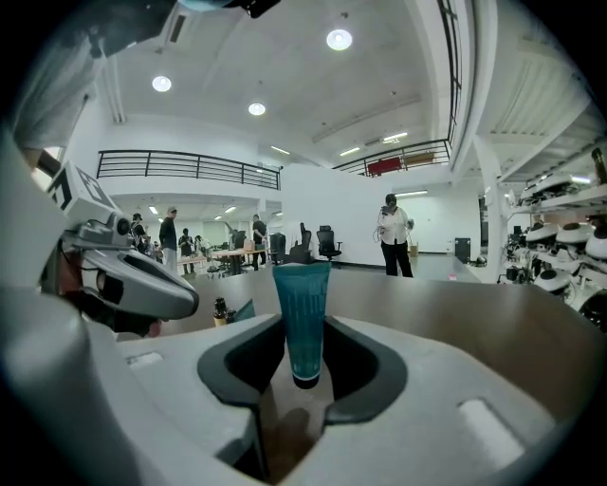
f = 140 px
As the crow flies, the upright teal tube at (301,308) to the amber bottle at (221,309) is 0.19 metres.
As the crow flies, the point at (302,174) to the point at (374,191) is 2.46 metres.
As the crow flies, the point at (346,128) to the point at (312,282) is 8.05 metres.
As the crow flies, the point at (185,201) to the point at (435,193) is 8.60 metres.
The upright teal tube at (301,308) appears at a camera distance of 0.09 metres.
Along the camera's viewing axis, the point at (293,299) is 0.09 metres out.
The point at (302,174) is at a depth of 4.48 metres.
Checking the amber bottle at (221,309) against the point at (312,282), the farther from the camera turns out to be the amber bottle at (221,309).
